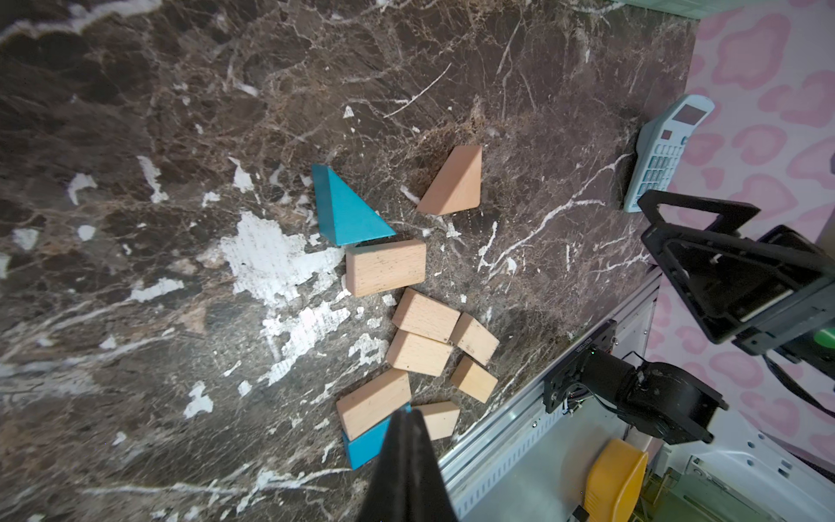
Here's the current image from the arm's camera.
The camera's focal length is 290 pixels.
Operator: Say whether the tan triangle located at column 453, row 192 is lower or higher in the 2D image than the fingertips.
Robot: Higher
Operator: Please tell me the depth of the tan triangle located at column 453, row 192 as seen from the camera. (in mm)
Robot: 203
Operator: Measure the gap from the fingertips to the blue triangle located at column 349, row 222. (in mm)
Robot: 104
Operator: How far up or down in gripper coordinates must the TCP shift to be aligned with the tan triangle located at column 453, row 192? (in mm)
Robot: 36 up
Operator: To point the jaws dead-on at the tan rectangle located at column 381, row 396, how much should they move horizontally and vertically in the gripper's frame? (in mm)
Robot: 22 to the left, 109 down
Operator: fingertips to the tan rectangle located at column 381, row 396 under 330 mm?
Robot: Yes
